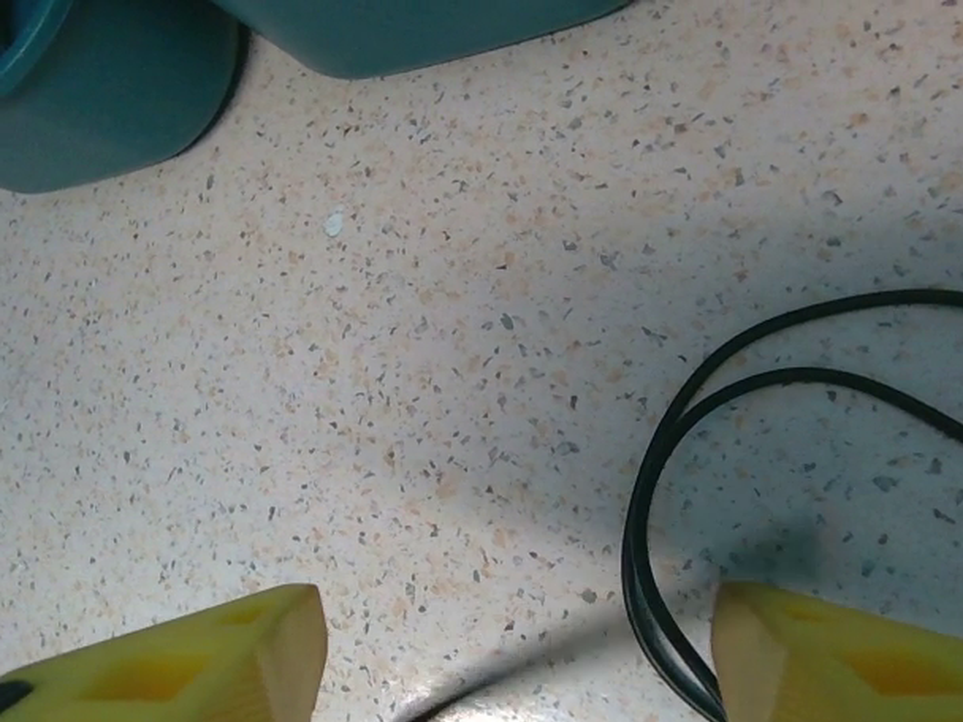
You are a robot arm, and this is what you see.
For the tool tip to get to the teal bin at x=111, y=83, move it 124 millimeters left, 72 millimeters up and 141 millimeters forward.
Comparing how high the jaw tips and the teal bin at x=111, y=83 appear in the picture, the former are lower.
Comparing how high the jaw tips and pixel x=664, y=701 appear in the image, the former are higher.
